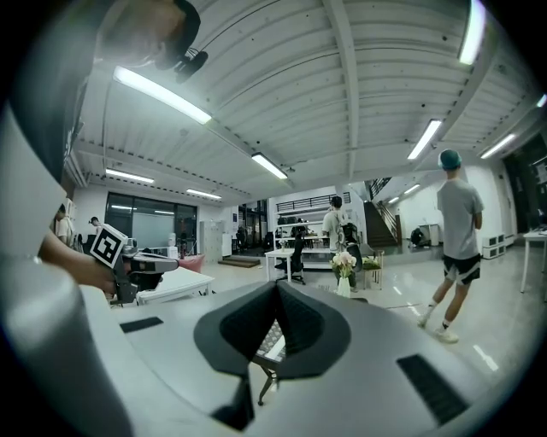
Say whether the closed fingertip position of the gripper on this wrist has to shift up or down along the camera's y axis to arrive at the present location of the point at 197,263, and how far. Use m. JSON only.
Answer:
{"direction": "down", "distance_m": 0.651}

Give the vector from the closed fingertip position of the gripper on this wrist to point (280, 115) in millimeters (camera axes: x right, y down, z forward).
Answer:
(62, -1602, 1507)

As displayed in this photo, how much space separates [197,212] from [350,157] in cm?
550.0

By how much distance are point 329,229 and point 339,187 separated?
91.09 inches

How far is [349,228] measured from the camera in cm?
204.4

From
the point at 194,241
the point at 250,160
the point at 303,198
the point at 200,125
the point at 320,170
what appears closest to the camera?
the point at 200,125

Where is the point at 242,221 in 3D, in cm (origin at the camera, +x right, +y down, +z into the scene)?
(-149.1, 7.8, 542.7)

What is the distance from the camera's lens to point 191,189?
10.974 ft

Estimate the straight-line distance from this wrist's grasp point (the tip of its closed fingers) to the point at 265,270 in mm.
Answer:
4066

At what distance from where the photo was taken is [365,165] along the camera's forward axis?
2987 mm

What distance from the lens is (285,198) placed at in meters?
6.15

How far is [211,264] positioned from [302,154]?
5027mm

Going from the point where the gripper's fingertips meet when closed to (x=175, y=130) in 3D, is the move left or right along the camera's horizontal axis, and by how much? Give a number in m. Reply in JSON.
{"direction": "left", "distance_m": 1.637}

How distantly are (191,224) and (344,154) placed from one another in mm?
5885

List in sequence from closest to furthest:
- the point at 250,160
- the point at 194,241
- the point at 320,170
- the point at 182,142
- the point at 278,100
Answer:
the point at 278,100 < the point at 182,142 < the point at 250,160 < the point at 320,170 < the point at 194,241

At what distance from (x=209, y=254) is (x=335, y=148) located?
559.8 cm

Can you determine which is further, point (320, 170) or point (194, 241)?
point (194, 241)

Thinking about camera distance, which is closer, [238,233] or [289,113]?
[289,113]

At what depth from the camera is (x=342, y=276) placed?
2.195 ft

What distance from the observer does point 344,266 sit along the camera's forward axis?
66.9 cm

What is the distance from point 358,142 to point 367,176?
157.1 centimetres

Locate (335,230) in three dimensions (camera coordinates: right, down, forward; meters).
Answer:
(1.015, 0.195, 2.131)

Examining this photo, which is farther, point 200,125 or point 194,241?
point 194,241

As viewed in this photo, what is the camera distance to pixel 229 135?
1.81 meters

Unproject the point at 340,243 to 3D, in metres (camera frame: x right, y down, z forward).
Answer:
(1.090, 0.413, 2.070)

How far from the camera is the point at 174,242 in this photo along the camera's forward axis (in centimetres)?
384.5

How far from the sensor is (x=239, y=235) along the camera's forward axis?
543.2 centimetres
